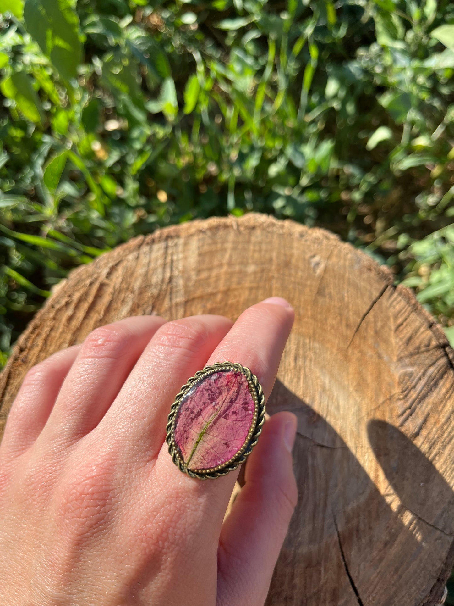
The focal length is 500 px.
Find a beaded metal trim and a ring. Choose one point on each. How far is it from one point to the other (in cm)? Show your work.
Beaded metal trim: pixel (250, 437), depth ≈ 12.5 cm
Ring: pixel (215, 420), depth ≈ 12.6 cm
Offset across the image ≈ 1.0 cm
Depth offset = 12.6 − 12.5 = 0.1 cm
Distance = √(offset across the image² + depth offset²) = √(1.0² + 0.1²) = 1.0 cm
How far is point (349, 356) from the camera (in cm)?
16.1
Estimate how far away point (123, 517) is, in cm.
12.1
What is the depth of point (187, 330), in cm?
14.0
